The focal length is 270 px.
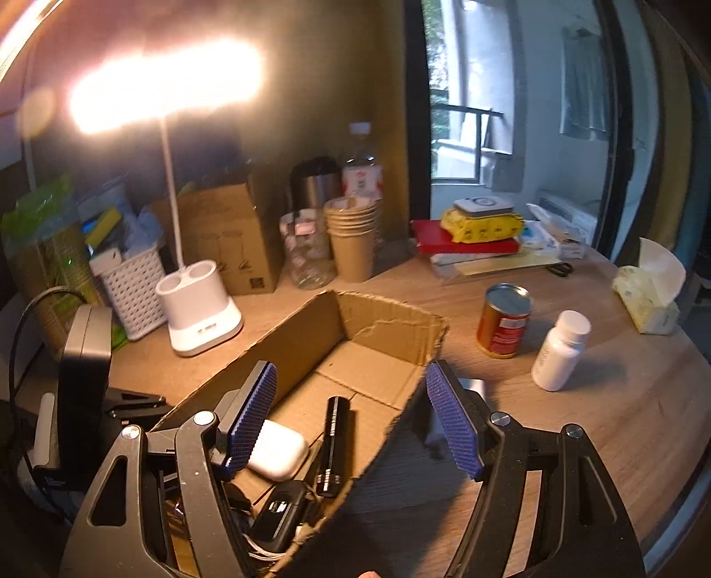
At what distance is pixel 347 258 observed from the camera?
0.385 meters

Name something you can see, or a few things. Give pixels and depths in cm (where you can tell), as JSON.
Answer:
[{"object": "white earbud case", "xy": [278, 449], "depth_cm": 17.6}, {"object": "tissue pack", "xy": [648, 293]}, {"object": "black car key", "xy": [278, 511], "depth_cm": 13.1}, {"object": "white basket", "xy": [134, 285], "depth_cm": 29.0}, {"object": "black flashlight", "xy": [331, 445], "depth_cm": 18.5}, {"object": "open cardboard box", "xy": [293, 347], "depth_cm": 24.6}]

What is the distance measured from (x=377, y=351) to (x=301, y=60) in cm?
44.2

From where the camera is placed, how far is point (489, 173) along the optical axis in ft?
6.170

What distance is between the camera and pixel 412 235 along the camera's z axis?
20.36 inches

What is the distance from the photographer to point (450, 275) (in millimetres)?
399

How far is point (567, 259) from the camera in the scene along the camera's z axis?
402 millimetres

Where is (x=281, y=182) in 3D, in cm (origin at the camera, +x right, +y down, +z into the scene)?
(-11.7, -18.1, 42.4)

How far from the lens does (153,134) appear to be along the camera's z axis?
0.335 metres

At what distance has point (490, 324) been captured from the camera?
0.818ft

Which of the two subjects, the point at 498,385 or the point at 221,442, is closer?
the point at 221,442

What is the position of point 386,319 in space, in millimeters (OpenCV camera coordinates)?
(34, 27, 258)

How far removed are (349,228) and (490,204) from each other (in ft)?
0.792

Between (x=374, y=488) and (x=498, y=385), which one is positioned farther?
(x=498, y=385)

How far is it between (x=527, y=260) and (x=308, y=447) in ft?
1.423

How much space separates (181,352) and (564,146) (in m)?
2.719

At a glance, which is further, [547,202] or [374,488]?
[547,202]

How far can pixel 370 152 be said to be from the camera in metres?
0.382
